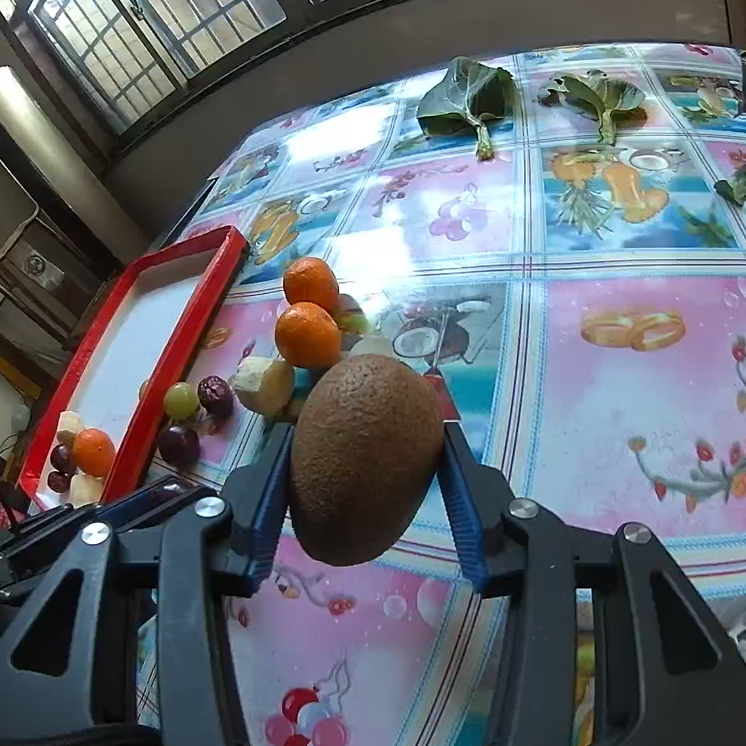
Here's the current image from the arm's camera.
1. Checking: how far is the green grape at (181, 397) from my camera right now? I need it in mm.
approx. 231mm
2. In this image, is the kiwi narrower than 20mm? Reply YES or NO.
NO
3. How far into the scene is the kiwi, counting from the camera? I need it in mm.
approx. 87mm
